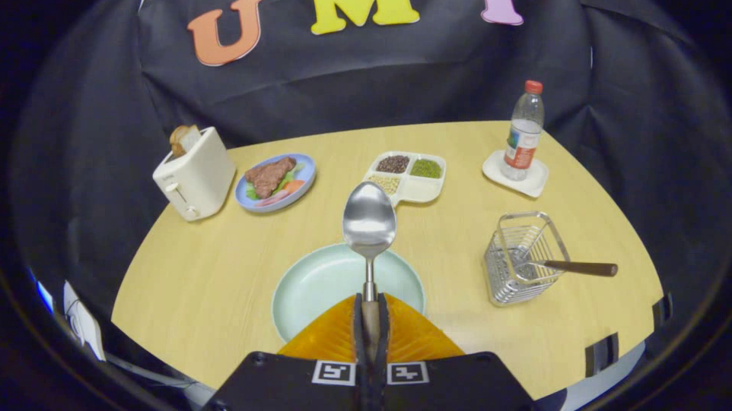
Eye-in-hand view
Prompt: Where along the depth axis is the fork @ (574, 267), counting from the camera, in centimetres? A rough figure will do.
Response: 16 cm

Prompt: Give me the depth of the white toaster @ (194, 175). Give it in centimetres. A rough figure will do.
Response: 41 cm

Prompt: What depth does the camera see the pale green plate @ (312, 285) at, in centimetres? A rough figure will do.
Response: 32 cm

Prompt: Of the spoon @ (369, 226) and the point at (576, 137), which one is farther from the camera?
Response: the point at (576, 137)

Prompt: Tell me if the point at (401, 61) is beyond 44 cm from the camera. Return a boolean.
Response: true

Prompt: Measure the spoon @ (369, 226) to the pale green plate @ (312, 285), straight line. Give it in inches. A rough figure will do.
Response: 9 in

